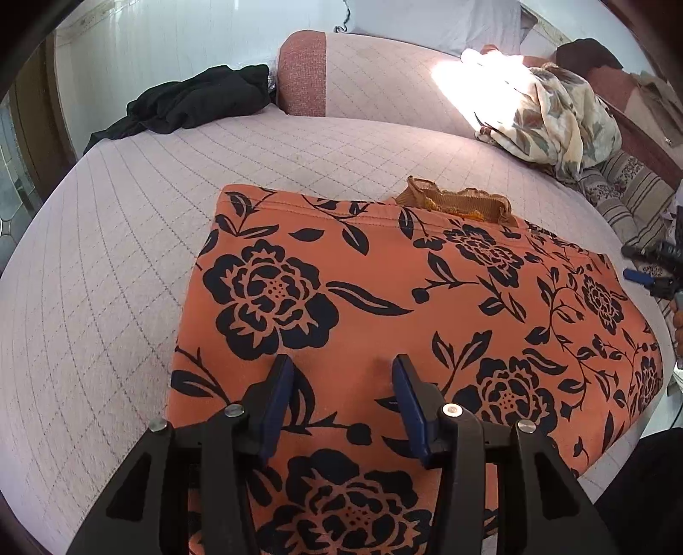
Is the orange garment at pixel [384, 308] nearer than 2.4 inches to the camera or not? (Use 'unknown' if it's out of view.)
Answer:
no
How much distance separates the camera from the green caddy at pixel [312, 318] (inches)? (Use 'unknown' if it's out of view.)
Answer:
unknown
How far is the spot at [473, 331] to the spot at [361, 306] (inches)?
Answer:
3 inches
Which is at less depth: the spot at [241, 440] or the spot at [181, 377]?
Answer:
the spot at [241, 440]
